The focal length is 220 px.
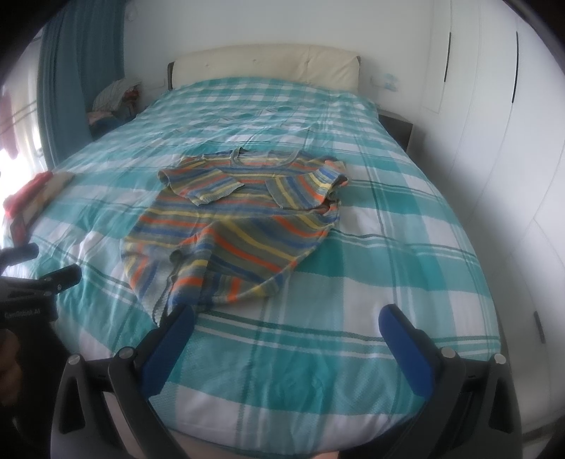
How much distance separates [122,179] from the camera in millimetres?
465

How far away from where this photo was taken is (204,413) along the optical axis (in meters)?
0.160

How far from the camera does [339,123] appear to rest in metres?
0.846

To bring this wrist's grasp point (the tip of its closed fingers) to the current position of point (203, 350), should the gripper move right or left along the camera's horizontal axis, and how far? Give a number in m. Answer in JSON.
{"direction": "left", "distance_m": 0.091}

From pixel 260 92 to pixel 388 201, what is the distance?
4.374ft

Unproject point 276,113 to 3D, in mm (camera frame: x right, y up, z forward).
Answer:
(-50, 670, 991)

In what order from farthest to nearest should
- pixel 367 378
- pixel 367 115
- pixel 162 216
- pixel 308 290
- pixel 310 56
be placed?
1. pixel 310 56
2. pixel 367 115
3. pixel 162 216
4. pixel 308 290
5. pixel 367 378

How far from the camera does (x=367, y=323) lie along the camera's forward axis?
0.231 m

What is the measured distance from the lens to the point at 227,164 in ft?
1.624

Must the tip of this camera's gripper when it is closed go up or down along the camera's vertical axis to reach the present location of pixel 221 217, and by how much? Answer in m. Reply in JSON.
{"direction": "up", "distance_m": 0.077}

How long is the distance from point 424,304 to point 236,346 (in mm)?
243

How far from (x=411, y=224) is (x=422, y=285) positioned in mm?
138

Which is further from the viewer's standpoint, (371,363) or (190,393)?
(371,363)

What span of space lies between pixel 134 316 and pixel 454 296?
0.444 m

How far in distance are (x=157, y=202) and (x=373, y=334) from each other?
0.436 meters

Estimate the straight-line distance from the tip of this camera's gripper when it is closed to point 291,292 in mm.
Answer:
130

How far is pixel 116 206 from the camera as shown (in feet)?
1.243

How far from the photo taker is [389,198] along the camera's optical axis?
1.329 feet

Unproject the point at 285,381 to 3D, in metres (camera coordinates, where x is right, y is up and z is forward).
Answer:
(0.000, -0.143, 0.190)

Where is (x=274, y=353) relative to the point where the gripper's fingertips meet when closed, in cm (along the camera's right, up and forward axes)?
(-1.3, -8.2, 7.9)

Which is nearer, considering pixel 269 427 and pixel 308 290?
pixel 269 427

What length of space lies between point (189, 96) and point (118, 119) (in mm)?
1007

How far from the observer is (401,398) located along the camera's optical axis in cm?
16.9

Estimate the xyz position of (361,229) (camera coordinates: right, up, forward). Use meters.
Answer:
(0.125, 0.020, 0.344)

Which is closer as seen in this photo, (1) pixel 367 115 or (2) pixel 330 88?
(1) pixel 367 115

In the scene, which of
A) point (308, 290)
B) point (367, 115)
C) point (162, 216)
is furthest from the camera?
point (367, 115)

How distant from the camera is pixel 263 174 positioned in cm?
45.4
